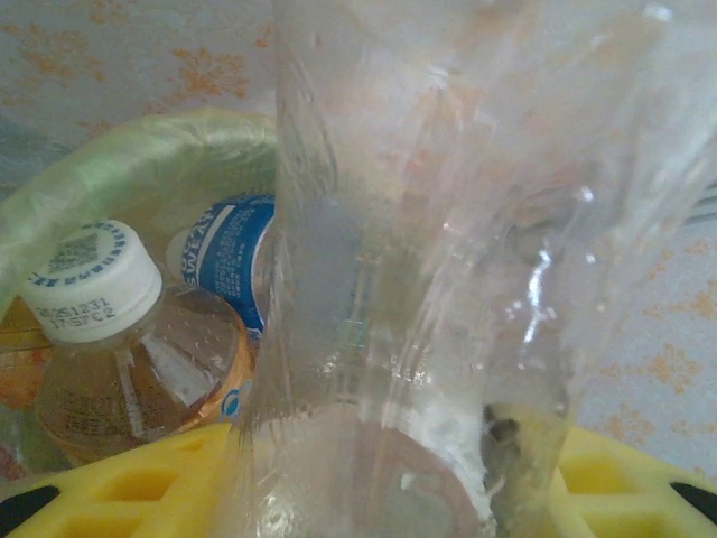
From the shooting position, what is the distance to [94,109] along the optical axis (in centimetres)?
33.5

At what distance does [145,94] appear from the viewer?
0.324 m

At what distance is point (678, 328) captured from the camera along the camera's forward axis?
54.8 cm

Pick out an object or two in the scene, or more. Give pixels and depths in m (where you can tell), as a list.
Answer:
- clear bottle [448,280]
- amber-tinted bottle [134,381]: 0.121 m

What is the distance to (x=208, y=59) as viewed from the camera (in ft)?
0.967

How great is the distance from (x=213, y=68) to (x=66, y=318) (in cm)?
25.3

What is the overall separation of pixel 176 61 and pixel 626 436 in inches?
25.27

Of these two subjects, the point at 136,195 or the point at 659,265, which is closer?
the point at 136,195

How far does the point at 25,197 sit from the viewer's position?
88 millimetres

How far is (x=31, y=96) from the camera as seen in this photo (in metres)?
0.317

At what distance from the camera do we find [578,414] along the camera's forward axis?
584 mm

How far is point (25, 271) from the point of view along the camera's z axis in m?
0.090

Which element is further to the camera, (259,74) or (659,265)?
(659,265)

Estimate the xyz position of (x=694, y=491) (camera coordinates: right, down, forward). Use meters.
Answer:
(0.046, 0.030, 0.059)

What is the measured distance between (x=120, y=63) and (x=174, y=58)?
3.6 cm

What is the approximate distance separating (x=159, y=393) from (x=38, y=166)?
32.2 cm

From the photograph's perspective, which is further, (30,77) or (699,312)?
(699,312)

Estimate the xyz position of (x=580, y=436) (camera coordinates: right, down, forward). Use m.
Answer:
(0.039, 0.029, 0.076)
